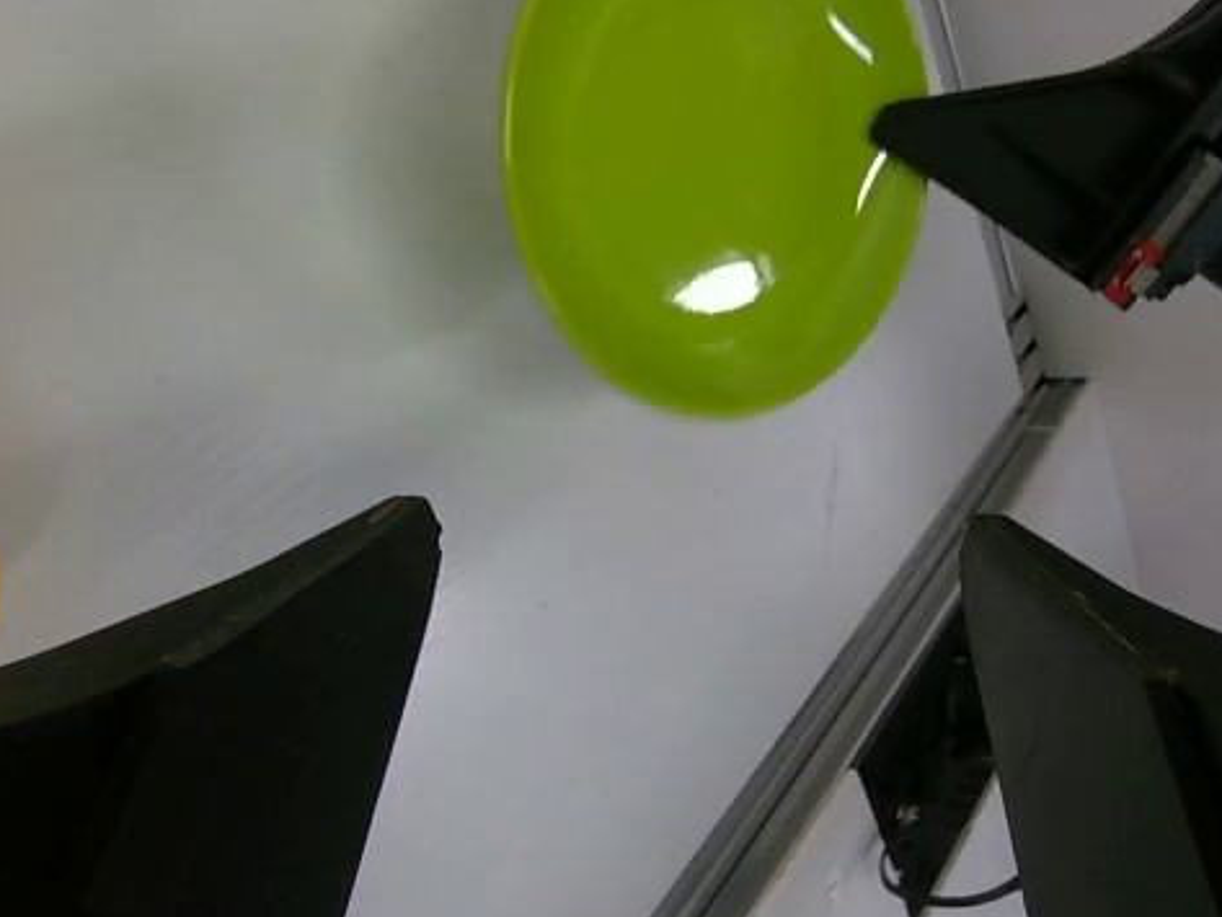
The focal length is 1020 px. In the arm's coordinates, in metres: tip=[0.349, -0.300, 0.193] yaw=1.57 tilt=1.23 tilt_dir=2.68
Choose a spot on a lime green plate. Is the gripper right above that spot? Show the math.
Lime green plate: pixel (714, 218)
Where the gripper would land: (175, 527)
Offset right in the image ~ 0.106 m
Offset up in the image ~ 0.090 m
Image right, in the arm's axes = (cos(yaw), sin(yaw)) = (cos(1.57), sin(1.57)) = (0.001, 1.000)
Image up, in the arm's axes = (-sin(yaw), cos(yaw)) = (-1.000, 0.001)
Move = offset right * image right + offset up * image up = 0.106 * (0.001, 1.000) + 0.090 * (-1.000, 0.001) = (-0.090, 0.106) m
Goal = tip + move = (0.349, -0.300) + (-0.090, 0.106) = (0.259, -0.194) m
Length of the move = sqrt((-0.090)**2 + 0.106**2) = 0.139 m
Lined up (within 0.02 m)? 0.139 >= 0.02, so no
